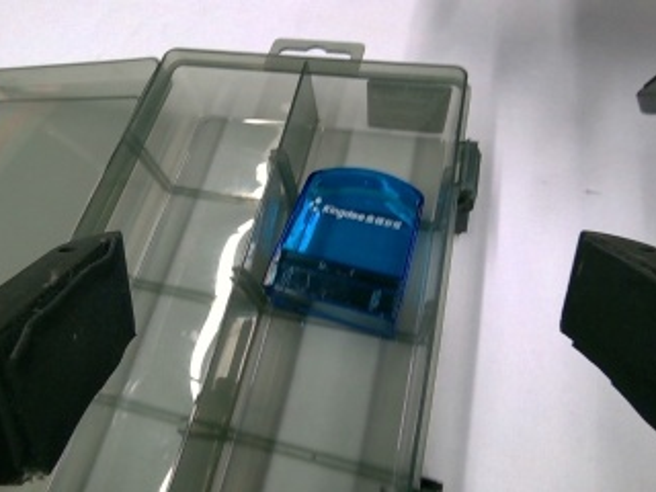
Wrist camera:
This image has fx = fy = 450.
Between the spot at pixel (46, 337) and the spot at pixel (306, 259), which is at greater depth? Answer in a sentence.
The spot at pixel (306, 259) is more distant.
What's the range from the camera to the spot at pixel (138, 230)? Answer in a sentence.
It's roughly 0.198 m from the lens.
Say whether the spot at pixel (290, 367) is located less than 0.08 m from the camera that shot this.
no
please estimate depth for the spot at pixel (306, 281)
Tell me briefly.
Depth: 0.160 m.
